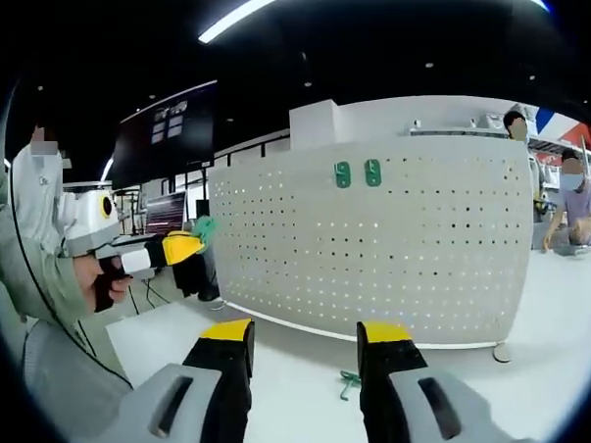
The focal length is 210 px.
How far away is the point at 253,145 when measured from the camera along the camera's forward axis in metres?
4.063

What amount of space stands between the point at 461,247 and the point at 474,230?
3.5 cm

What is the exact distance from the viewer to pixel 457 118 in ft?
6.027

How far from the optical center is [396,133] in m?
2.341

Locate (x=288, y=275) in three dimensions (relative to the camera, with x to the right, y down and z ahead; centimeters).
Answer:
(-1.4, 11.1, 41.2)

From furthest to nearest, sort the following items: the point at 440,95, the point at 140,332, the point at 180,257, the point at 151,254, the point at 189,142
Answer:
1. the point at 440,95
2. the point at 189,142
3. the point at 140,332
4. the point at 180,257
5. the point at 151,254

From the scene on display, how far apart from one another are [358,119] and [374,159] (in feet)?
9.150

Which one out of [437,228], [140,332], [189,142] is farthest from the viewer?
[189,142]

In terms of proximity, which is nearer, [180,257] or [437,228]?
[180,257]

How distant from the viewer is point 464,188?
9.23 inches

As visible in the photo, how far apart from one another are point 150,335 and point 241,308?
0.840 feet

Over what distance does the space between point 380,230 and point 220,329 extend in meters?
0.287

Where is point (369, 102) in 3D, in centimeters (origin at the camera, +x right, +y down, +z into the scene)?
(104.4, -171.9, 249.7)

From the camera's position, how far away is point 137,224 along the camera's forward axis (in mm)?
3243

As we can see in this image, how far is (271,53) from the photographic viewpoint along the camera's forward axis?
6.069ft

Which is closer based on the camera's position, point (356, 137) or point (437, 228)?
point (437, 228)

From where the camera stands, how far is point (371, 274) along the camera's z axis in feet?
1.064

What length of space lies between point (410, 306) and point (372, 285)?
78 mm

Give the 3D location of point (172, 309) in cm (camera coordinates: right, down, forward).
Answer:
(-35.0, 24.7, 47.8)

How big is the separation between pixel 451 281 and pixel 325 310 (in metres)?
0.238

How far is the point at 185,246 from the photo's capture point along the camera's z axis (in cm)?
20.0

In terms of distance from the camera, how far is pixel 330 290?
36.6 centimetres

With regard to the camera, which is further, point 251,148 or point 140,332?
point 251,148
